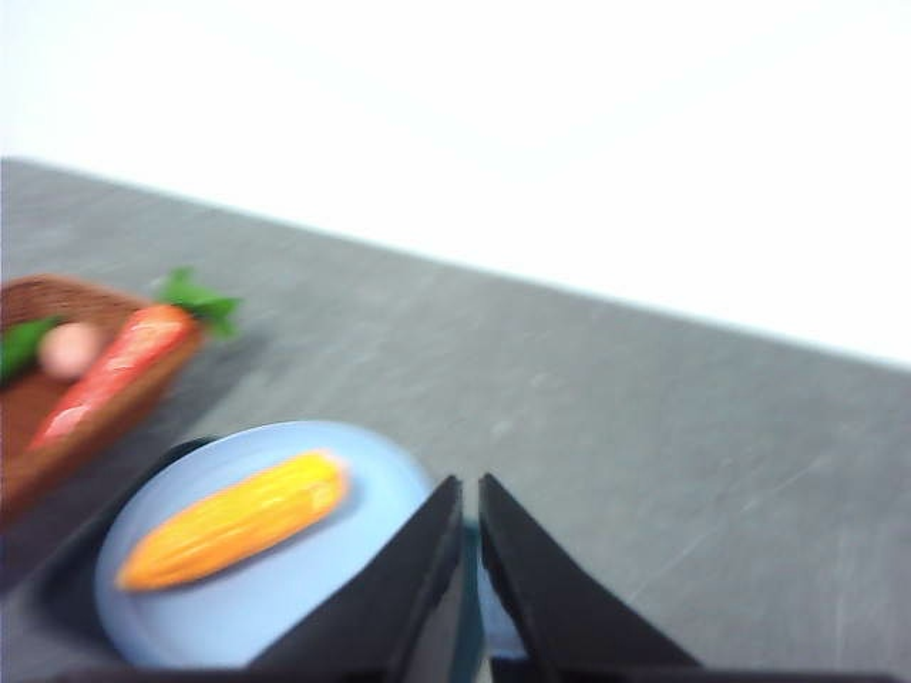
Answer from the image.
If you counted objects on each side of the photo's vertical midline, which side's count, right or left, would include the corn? left
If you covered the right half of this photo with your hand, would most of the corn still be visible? yes
